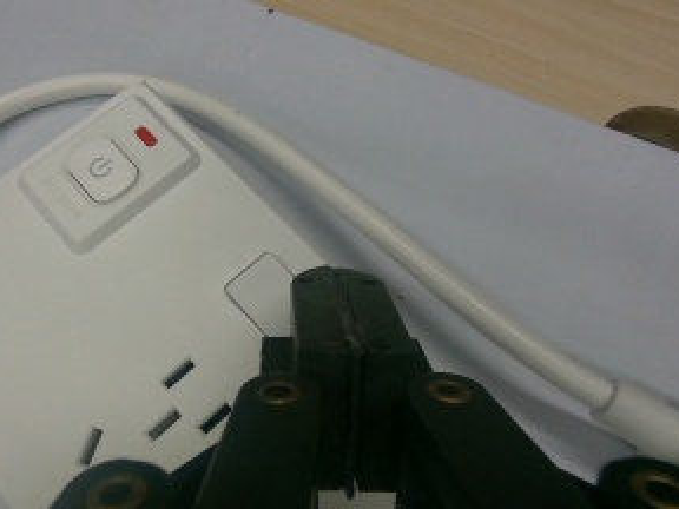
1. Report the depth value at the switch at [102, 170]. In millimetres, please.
It's about 125 millimetres away.
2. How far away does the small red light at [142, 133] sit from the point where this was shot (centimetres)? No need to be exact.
The camera is 13 centimetres from the small red light at [142, 133].
